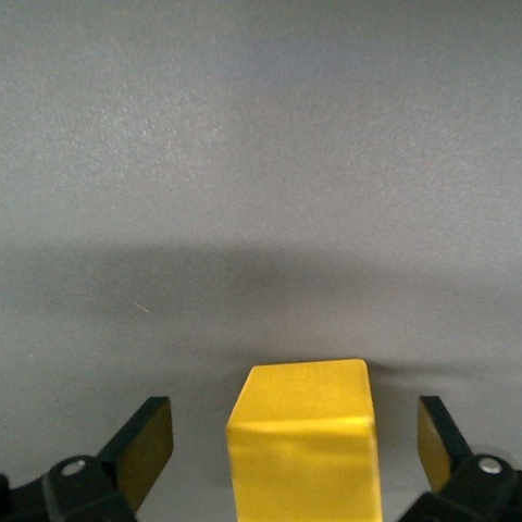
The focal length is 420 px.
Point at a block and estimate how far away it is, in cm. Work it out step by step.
Location: (306, 440)
Edge pixels: (228, 449), (376, 439)
Span in pixels = sqrt((376 - 228)^2 + (449 - 439)^2) = 148 px
Actual span ≈ 4.6 cm
Distance from the camera = focal length * actual span / span in pixels = 420 * 4.6 / 148 = 13.1 cm
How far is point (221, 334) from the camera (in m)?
0.182
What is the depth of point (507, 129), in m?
0.166
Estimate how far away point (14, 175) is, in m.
0.174
